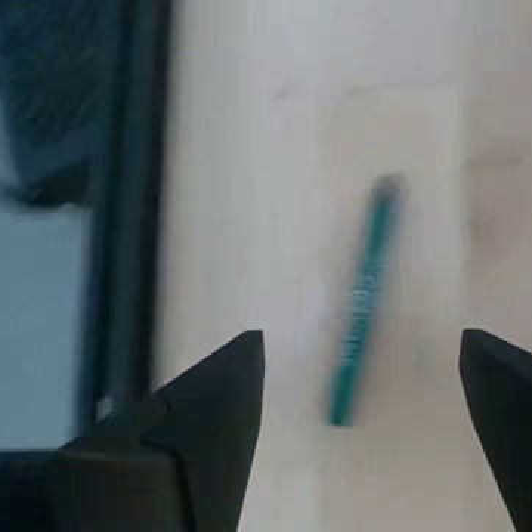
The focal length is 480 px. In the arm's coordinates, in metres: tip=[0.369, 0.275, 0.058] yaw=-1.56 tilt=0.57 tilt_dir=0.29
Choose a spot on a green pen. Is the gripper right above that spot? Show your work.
Green pen: pixel (361, 296)
Where the gripper would land: (382, 357)
Gap right in the image ≈ -0.008 m
Gap up in the image ≈ 0.022 m
Image right, in the arm's axes = (cos(yaw), sin(yaw)) = (cos(-1.56), sin(-1.56)) = (0.011, -1.000)
Image up, in the arm's axes = (-sin(yaw), cos(yaw)) = (1.000, 0.011)
Move = gap right · image right + gap up · image up = -0.008 · (0.011, -1.000) + 0.022 · (1.000, 0.011) = (0.022, 0.008) m
New position = tip + move = (0.369, 0.275) + (0.022, 0.008) = (0.391, 0.283) m
Distance to move = √(0.022² + 0.008²) = 0.023 m
Lined up (within 0.02 m)? 0.023 ≥ 0.02, so no
